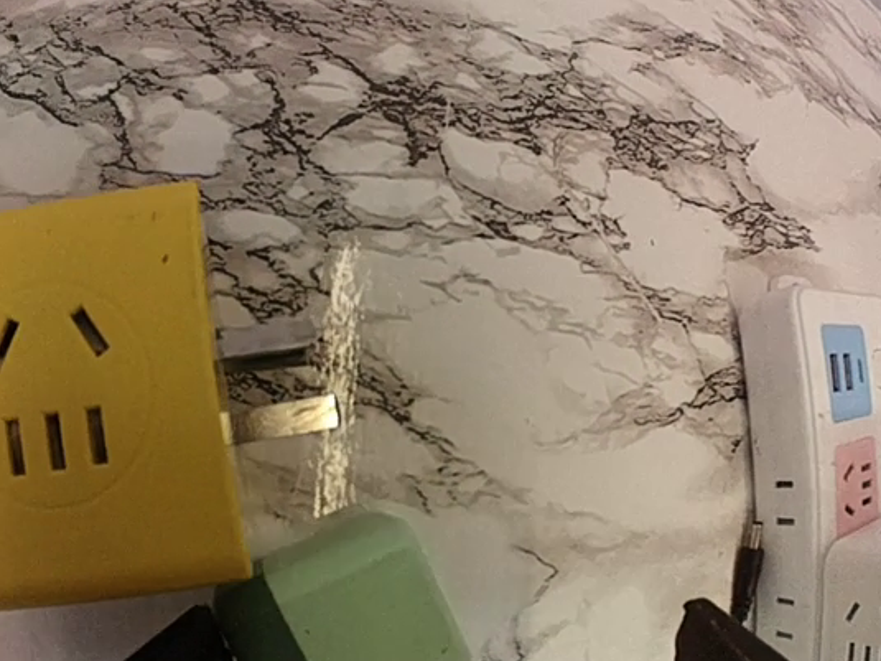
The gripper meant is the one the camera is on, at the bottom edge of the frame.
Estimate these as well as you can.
How far is the power strip at (827, 439) laterally from where the fingertips are?
A) left by 13 cm
B) right by 13 cm
Answer:
B) right by 13 cm
How much more forward travel do the fingers need to be level with the power strip at (827, 439)?
A) 7 cm
B) 3 cm
C) 4 cm
Answer:
A) 7 cm
